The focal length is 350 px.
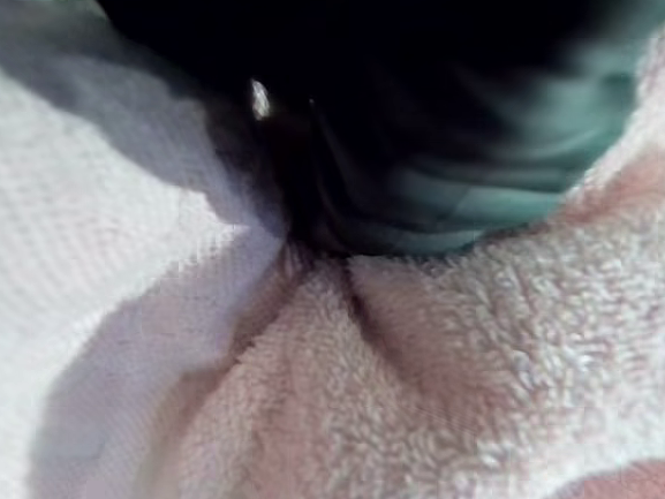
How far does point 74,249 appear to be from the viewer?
2.94 inches

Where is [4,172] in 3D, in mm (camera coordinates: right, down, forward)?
(-59, -14, 63)

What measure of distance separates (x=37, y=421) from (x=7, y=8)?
0.289ft

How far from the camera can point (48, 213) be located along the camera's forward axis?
0.07m

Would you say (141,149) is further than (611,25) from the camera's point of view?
Yes

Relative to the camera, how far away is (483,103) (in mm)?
58

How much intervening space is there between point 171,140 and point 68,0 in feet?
0.14

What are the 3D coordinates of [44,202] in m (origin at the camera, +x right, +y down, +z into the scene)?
(-0.056, -0.009, 0.069)

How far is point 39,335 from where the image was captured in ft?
0.25

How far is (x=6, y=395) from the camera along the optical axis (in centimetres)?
7.5

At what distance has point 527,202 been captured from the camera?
0.07 meters

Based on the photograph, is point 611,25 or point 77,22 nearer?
point 611,25

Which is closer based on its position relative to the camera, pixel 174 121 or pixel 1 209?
pixel 1 209

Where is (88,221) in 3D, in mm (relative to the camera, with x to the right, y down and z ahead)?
(-52, -6, 75)

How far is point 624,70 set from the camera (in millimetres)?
53

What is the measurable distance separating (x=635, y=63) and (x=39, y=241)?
108 mm

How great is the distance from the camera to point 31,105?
65 mm

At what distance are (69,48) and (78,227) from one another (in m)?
0.04

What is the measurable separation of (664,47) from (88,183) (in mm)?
123

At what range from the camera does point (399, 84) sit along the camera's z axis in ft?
0.21

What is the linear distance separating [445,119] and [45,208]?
0.08 meters
